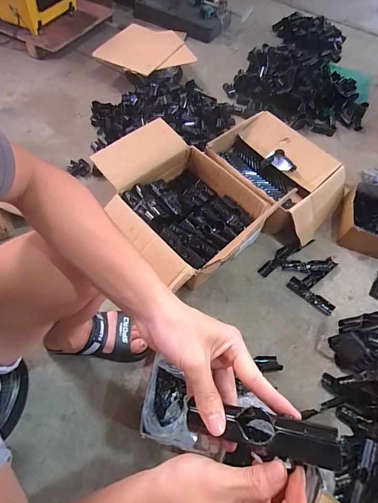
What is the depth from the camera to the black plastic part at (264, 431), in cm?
28.1
